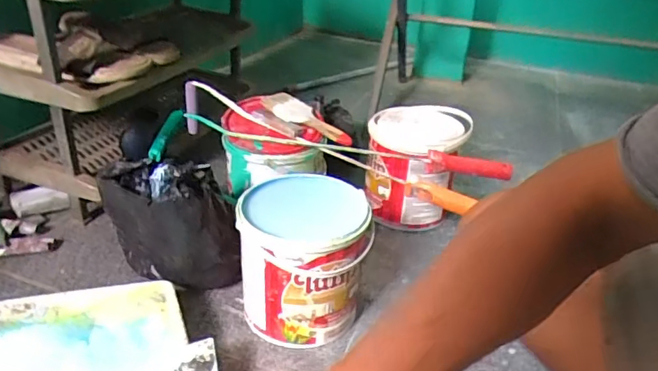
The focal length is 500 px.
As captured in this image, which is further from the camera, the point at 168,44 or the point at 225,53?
the point at 225,53

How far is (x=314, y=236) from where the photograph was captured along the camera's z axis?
640 mm

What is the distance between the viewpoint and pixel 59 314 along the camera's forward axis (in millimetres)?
702

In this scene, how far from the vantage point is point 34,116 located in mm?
985

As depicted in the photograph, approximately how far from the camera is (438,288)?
0.29 metres

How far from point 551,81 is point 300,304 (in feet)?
5.34

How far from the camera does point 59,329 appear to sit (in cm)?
67.6

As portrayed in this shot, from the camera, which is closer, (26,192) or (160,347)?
(160,347)

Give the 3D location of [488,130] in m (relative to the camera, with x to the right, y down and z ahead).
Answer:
(0.437, -0.149, 1.367)

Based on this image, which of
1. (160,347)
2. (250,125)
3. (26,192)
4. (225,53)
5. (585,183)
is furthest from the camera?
(225,53)

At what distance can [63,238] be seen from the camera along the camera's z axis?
91.0 centimetres

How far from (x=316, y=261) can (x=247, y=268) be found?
4.92 inches

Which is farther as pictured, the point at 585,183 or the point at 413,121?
the point at 413,121

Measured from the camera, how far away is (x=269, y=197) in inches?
27.91

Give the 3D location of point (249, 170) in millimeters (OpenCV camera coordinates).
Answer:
(-136, -25, 851)

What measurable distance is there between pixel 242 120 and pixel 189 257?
0.946 feet

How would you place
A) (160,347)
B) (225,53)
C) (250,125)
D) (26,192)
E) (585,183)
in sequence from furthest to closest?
(225,53) → (26,192) → (250,125) → (160,347) → (585,183)

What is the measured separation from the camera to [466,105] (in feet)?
6.07

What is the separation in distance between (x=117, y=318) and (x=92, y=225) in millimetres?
327

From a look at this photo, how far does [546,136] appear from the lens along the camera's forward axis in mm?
1538

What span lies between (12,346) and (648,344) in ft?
2.33

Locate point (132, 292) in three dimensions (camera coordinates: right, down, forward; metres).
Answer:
(-0.289, 0.157, 0.736)

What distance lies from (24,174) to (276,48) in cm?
123.5
